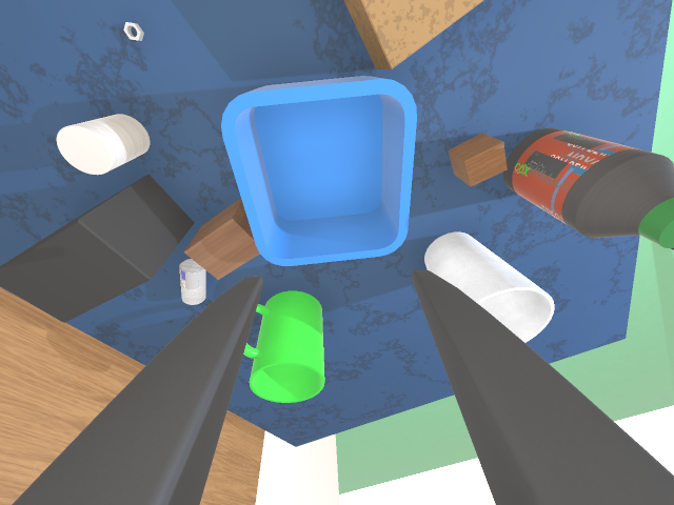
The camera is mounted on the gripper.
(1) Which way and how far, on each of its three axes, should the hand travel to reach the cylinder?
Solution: left: 16.0 cm; up: 3.9 cm; forward: 10.6 cm
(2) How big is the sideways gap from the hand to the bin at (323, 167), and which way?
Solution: left: 0.9 cm
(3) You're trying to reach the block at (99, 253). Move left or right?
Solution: left
